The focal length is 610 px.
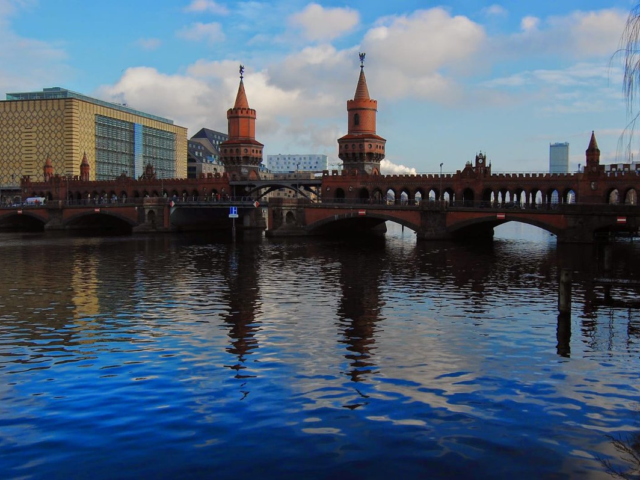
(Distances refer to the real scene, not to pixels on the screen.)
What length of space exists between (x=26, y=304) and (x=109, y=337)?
398 inches

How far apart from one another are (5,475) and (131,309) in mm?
18421

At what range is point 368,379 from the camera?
1824 centimetres

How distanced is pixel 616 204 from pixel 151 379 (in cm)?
5905

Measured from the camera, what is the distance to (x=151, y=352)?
838 inches

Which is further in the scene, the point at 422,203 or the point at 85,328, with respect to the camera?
the point at 422,203

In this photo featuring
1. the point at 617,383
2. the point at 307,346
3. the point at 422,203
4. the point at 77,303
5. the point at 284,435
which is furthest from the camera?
the point at 422,203

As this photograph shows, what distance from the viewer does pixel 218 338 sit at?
924 inches

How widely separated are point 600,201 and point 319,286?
49.7 m

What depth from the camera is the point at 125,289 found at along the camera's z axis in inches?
1460

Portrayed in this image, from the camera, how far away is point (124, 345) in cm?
2243

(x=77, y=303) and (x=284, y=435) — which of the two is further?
(x=77, y=303)

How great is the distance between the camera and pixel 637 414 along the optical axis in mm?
15273

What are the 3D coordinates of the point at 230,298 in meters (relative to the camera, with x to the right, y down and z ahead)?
(-4.95, 3.23, 33.74)

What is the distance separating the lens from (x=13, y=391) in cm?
1693

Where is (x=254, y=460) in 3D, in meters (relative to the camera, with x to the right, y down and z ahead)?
(-1.37, 4.60, 12.79)

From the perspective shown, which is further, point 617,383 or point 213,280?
point 213,280

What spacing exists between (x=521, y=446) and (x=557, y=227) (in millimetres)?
57503

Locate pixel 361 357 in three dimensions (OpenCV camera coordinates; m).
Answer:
(1.42, 4.00, 20.78)

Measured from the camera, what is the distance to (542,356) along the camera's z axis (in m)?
20.9

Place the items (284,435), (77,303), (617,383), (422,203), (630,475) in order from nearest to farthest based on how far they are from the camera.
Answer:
(630,475), (284,435), (617,383), (77,303), (422,203)

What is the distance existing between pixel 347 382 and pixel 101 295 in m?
21.2

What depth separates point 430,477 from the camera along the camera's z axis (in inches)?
474
